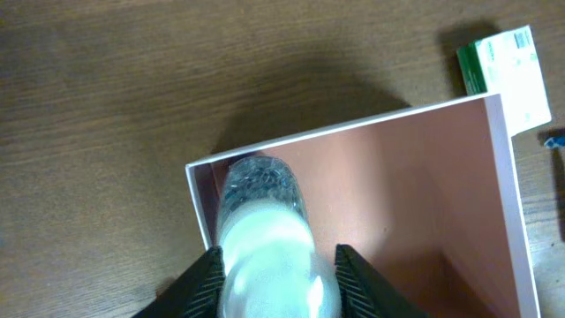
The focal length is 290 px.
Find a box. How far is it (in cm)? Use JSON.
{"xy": [499, 63], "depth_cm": 23.9}
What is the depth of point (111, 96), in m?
0.23
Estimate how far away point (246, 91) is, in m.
0.24
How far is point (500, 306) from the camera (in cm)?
21.2
